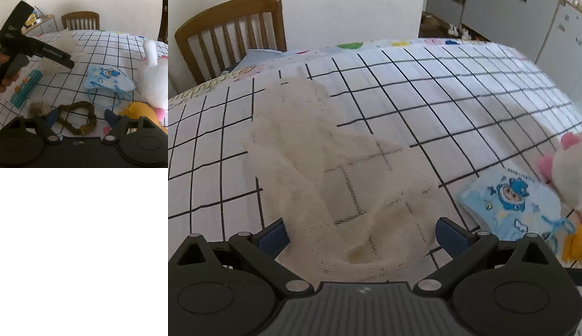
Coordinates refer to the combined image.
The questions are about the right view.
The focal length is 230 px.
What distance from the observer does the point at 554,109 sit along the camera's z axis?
11.06 inches

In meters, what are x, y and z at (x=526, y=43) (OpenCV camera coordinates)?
(1.353, -1.088, 1.420)

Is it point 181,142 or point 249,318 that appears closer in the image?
point 249,318

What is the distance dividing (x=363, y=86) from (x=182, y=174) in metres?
0.23

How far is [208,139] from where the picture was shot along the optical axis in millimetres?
199

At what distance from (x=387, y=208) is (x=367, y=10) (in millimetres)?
1025

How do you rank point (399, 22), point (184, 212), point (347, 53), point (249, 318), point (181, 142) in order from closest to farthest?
point (249, 318) < point (184, 212) < point (181, 142) < point (347, 53) < point (399, 22)

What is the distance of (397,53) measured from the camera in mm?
306

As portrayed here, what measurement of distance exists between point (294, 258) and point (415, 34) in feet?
4.16

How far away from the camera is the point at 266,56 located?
2.143 ft

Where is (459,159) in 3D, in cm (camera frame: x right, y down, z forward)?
(8.2, -0.8, 20.6)

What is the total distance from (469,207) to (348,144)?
120 millimetres

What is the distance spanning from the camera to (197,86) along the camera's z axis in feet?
0.83

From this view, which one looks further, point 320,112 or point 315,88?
point 315,88

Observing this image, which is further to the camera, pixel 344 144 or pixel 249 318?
pixel 344 144

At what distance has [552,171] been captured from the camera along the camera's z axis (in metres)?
0.18

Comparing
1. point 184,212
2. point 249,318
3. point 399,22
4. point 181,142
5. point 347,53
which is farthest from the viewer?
point 399,22

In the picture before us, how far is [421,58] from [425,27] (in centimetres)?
236.6

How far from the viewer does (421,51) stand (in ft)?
1.04

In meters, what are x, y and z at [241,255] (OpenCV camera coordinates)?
(-0.050, 0.034, 0.071)

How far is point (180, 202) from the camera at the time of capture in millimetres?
156

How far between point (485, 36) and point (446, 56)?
214.4cm

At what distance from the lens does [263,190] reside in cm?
16.9
